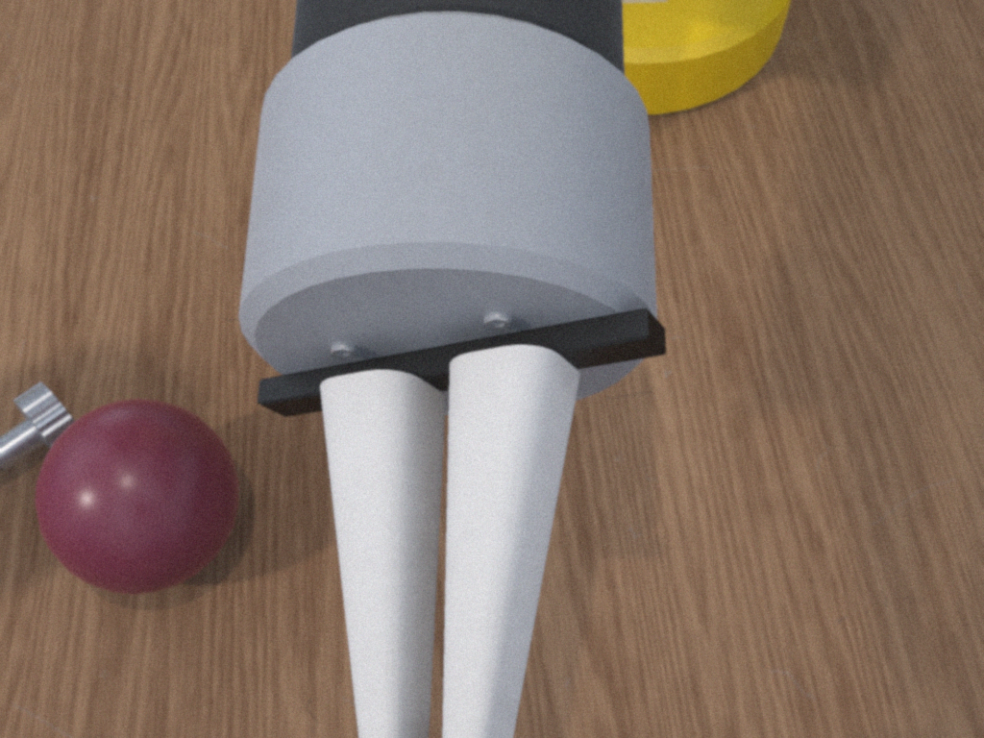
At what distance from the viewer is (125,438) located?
0.302m

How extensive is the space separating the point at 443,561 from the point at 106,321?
151 millimetres

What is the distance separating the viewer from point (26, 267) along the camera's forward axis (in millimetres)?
403

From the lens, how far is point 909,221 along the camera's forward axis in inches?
16.62

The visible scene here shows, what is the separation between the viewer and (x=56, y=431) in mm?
345

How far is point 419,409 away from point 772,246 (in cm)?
24.0

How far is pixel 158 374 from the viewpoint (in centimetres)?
38.0

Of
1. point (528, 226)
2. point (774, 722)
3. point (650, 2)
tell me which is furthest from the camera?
point (650, 2)

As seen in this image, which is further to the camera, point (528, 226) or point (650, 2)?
point (650, 2)

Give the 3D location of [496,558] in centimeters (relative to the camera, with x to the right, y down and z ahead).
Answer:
(0.1, 3.3, 19.0)

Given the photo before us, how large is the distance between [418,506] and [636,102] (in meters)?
0.090

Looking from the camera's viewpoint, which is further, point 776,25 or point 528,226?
point 776,25

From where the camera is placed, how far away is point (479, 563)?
19.0 centimetres

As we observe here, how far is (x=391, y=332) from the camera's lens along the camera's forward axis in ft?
0.687

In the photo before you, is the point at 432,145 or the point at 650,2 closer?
the point at 432,145

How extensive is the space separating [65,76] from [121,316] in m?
0.129

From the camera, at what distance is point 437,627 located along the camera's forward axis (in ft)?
1.093

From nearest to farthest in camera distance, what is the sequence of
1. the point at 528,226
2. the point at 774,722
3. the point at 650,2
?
the point at 528,226 → the point at 774,722 → the point at 650,2

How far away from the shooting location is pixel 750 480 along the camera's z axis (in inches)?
14.24

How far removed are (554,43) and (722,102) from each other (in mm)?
271

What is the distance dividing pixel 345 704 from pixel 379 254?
181mm

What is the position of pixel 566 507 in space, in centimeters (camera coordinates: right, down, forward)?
(2.4, 4.5, 35.5)

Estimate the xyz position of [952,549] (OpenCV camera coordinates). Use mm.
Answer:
(146, 57, 350)
